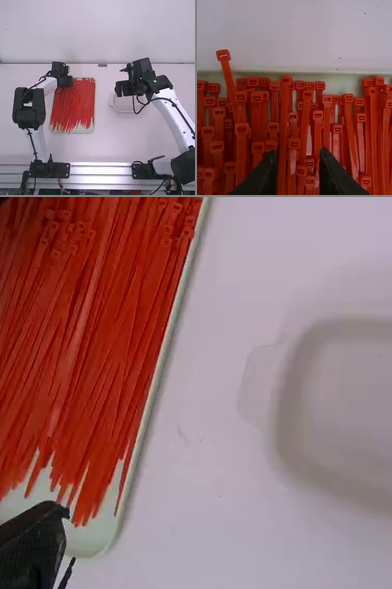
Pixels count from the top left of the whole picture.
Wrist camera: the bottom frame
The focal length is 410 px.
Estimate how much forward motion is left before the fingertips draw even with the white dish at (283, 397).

about 19.8 centimeters

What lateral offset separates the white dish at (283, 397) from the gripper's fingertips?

right: 1.7 centimeters

